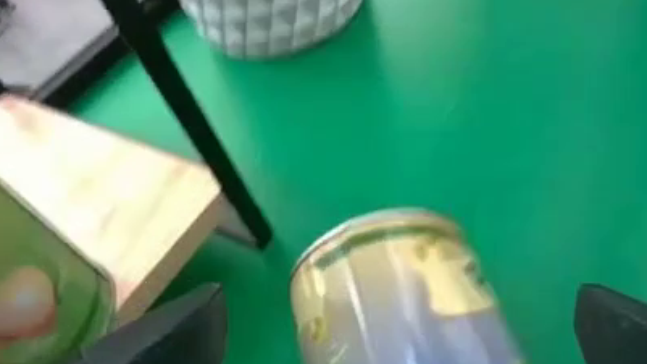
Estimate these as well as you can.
From this vantage point, how far off is the spot at 237,324 (cm)? Roughly is fine.
Answer:
23 centimeters.
From the camera's point of view, is the spot at 523,276 more than 50 centimeters away? Write 1 for yes and 0 for no.
Answer:
0
Please report the distance between the lens and the spot at 436,72. Give it in cm. Roughly is fine.
Answer:
32 centimeters.
For the log: distance between the spot at 582,162 and the spot at 464,69 (cm)? Roughly is fine.
Answer:
10 centimeters.
Quick check: how far is the spot at 63,47 from the spot at 436,72 (cm)? Roughly is fine.
Answer:
264 centimeters.
